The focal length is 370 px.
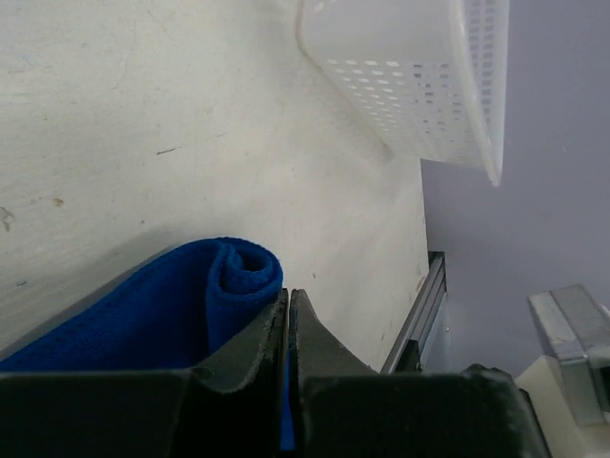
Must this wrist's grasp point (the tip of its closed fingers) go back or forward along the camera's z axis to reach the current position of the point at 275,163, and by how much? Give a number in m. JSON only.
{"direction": "forward", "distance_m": 0.075}

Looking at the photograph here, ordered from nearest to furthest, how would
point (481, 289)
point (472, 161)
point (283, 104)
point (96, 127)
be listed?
point (96, 127) → point (283, 104) → point (472, 161) → point (481, 289)

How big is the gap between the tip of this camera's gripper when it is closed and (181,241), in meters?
0.06

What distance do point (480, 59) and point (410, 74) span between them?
23.8 centimetres

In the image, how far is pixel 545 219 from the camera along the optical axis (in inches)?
20.49

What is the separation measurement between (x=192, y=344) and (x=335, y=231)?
159 mm

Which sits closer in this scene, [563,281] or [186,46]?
[186,46]

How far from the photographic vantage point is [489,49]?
391mm

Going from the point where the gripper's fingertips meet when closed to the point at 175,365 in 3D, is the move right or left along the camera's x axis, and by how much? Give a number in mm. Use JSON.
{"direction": "left", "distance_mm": 48}

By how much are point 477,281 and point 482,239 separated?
77 millimetres

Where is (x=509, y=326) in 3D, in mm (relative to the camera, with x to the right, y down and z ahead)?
(332, 158, 617)

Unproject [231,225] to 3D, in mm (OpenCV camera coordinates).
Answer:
(-41, -3, 191)

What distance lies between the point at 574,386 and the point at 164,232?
6.64 inches

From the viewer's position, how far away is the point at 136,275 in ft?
0.46

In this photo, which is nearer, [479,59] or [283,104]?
[283,104]

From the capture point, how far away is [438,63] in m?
0.19

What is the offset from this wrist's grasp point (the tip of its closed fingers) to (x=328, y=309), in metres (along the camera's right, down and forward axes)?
(0.021, 0.035, 0.138)

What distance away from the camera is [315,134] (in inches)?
10.34

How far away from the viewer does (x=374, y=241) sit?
1.193 ft

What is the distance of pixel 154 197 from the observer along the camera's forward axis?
0.499 feet

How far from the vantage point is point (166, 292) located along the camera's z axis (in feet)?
0.48

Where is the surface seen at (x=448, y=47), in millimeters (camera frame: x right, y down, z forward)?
(64, -86, 172)

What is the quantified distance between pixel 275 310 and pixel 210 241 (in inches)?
2.22

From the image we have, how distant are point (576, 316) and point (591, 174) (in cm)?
42.9

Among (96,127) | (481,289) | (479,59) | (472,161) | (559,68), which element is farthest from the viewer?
(481,289)

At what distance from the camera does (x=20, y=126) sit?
111 millimetres
